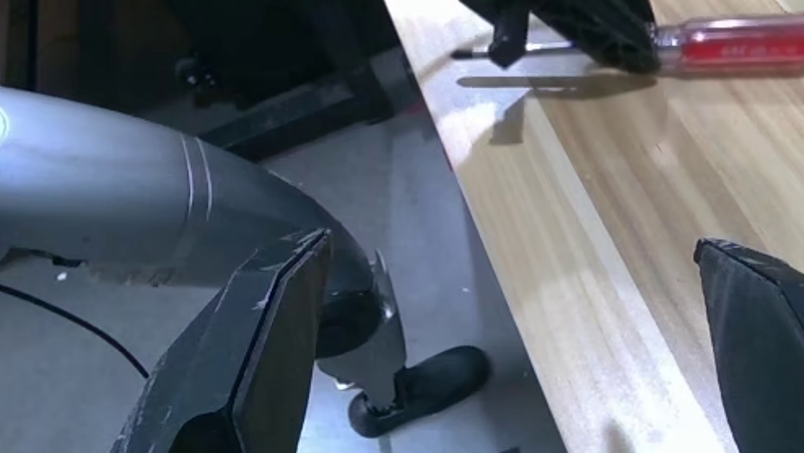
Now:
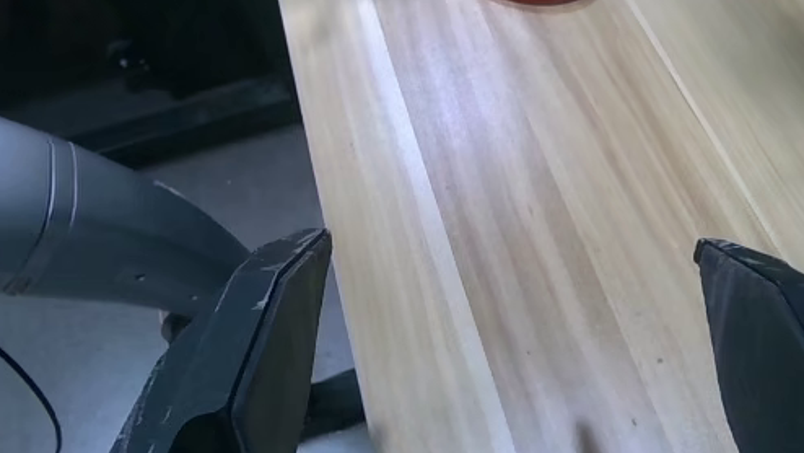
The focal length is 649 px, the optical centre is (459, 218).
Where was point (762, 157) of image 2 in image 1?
out of view
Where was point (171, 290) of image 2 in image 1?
hidden
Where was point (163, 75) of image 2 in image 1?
[229, 87]
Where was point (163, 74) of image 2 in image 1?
[229, 86]
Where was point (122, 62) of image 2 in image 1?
[190, 79]
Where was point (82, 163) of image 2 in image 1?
[209, 156]
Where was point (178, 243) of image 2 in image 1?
[296, 228]
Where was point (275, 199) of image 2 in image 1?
[348, 196]
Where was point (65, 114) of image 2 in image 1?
hidden
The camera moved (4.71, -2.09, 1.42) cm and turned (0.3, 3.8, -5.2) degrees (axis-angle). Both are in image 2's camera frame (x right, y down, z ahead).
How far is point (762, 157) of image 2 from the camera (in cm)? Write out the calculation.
In image 1: out of view, so can't triangulate
Estimated depth: about 31.4 cm
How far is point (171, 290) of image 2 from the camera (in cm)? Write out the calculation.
In image 1: hidden, so can't triangulate
Estimated depth: about 49.0 cm
